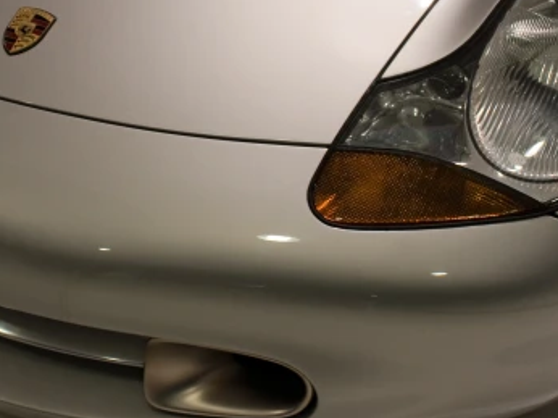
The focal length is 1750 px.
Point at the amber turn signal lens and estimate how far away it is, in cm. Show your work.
Position in the image: (407, 192)
Opposite edges: (312, 184), (539, 205)
Size in pixels = sqrt((539 - 312)^2 + (205 - 184)^2) = 228 px
Physical size: about 25.4 cm
Distance = focal length * physical size / size in pixels = 1750 * 25.4 / 228 = 195.0 cm
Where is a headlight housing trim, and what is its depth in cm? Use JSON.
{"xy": [476, 54], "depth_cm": 202.3}
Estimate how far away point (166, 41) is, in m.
2.083
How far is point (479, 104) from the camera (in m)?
1.993
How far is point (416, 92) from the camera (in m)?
2.008
